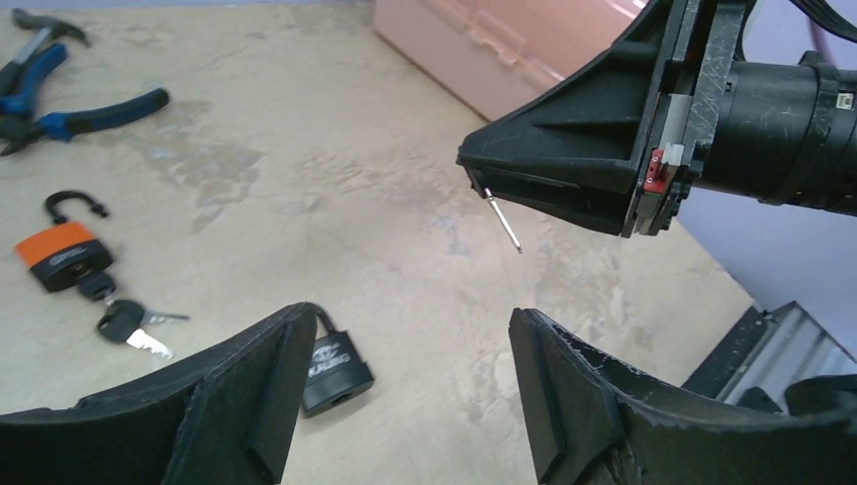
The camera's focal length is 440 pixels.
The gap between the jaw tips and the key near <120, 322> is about 11 inches.
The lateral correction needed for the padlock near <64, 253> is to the left.
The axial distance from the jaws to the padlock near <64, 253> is 5 inches.
